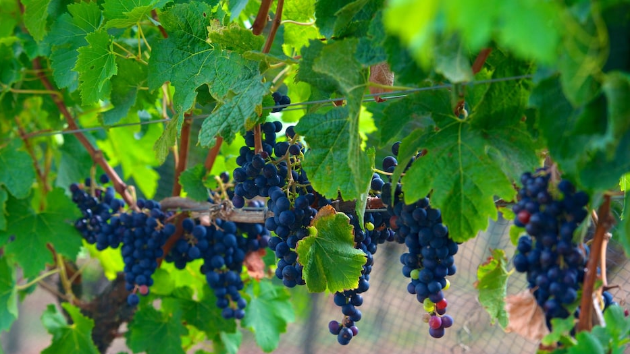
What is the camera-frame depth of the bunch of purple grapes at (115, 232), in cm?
265.1
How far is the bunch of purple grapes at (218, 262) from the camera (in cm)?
264.1
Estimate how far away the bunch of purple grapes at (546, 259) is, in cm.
203.6
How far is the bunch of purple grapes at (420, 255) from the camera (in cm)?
216.9
